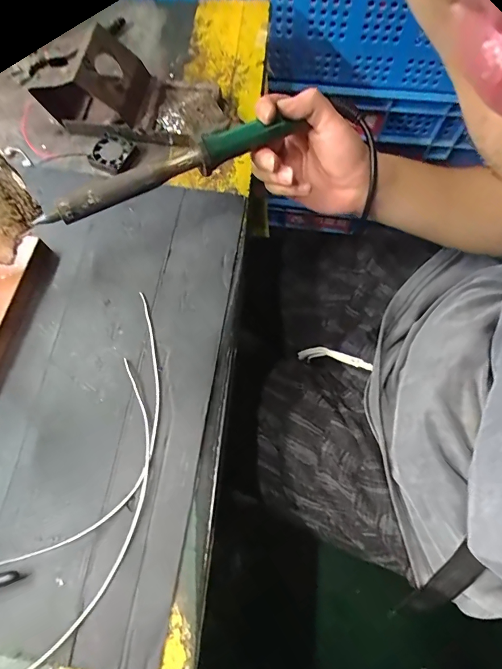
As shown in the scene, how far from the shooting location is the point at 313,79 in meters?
0.637

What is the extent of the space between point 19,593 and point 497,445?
354 mm

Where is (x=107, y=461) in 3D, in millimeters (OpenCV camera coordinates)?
(-118, 104, 338)

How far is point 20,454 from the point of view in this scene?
0.340 metres

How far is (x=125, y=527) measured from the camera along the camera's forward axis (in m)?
0.316

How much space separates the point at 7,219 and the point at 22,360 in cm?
12.0

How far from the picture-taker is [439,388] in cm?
35.6

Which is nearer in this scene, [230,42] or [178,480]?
[178,480]

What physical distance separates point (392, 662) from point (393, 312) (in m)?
0.887

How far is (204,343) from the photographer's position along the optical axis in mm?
364

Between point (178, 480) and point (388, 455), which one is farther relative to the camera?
point (388, 455)

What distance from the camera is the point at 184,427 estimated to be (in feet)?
1.115

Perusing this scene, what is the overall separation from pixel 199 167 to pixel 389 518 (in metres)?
0.353

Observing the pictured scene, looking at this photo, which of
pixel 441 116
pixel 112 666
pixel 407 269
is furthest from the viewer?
pixel 441 116

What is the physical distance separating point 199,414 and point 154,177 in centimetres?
19.8

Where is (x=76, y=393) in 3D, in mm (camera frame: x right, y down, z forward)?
(-151, 51, 357)

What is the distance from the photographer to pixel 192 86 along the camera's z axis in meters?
0.453

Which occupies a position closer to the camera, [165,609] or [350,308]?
[165,609]

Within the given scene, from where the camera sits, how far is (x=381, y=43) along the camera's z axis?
0.575 metres

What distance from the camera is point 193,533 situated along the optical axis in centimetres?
31.5

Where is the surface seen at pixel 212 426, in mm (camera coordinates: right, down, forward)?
(-32, 77, 344)

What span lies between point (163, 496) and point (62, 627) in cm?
11.1

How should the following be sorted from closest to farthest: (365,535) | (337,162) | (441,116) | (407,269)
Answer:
(337,162), (365,535), (407,269), (441,116)
